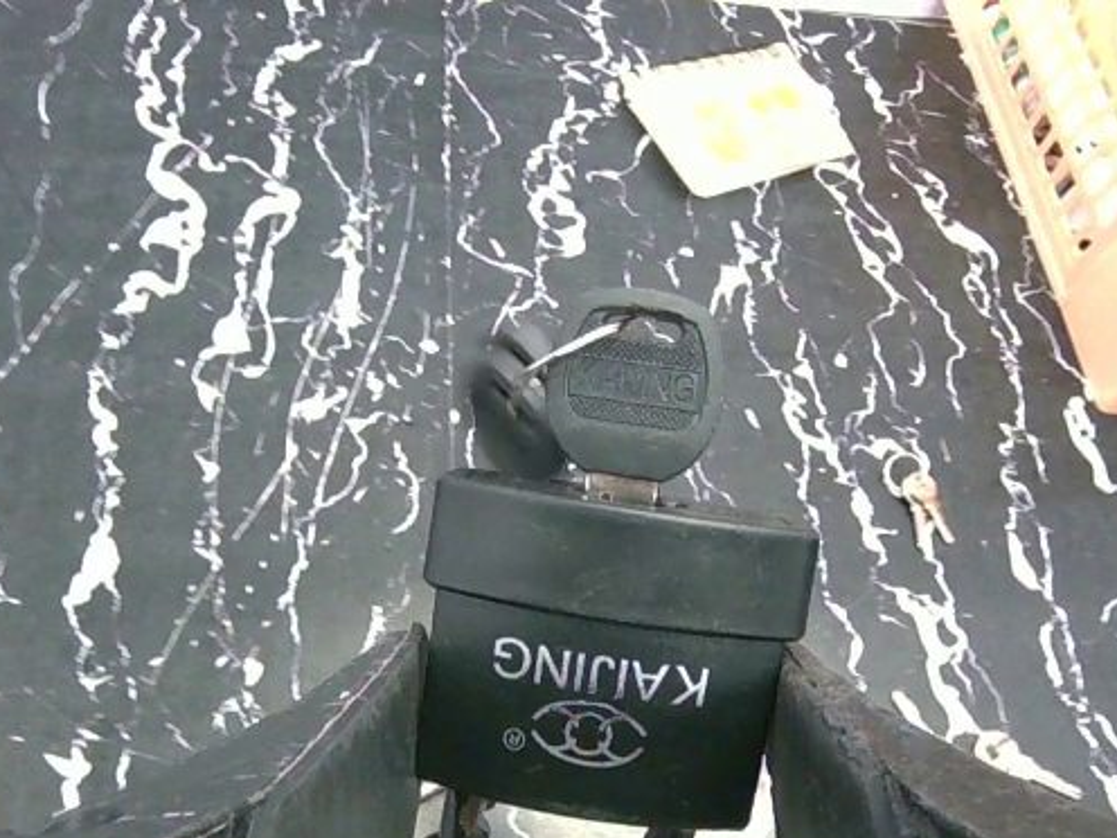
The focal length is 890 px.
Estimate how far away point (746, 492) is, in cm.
37.3
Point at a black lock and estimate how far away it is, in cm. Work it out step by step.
Position in the image: (609, 636)
Opposite edges: (433, 627), (775, 682)
Span in pixels = √((775 − 433)² + (682 − 627)²) = 346 px
Physical span ≈ 5.2 cm
Depth = focal length × physical span / span in pixels = 890 × 5.2 / 346 = 13.4 cm
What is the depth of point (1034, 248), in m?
0.470
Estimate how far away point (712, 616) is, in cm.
13.0
